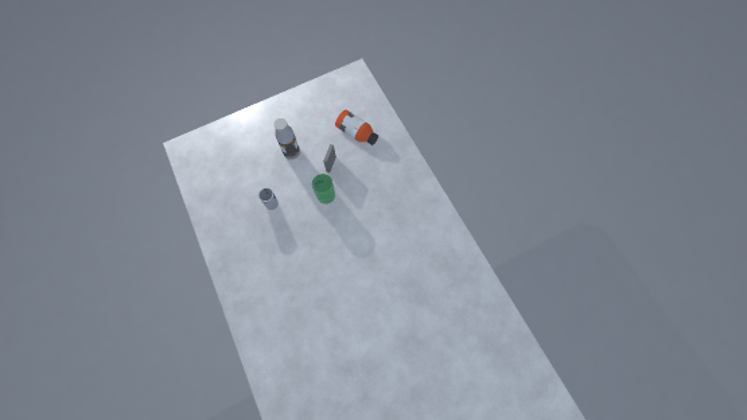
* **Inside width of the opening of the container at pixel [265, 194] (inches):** 1.2
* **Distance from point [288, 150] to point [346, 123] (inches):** 6.2
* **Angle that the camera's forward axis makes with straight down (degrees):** 20
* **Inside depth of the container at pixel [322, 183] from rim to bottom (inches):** 2.7
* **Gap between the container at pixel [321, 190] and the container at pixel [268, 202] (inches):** 3.6
